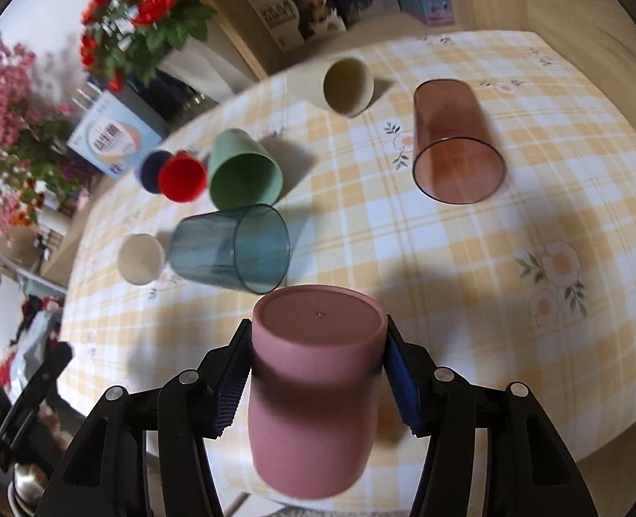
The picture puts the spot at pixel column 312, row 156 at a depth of 27.2 cm.
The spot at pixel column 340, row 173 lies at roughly 24.8 cm from the camera.
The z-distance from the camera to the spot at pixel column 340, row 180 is 24.4 cm.
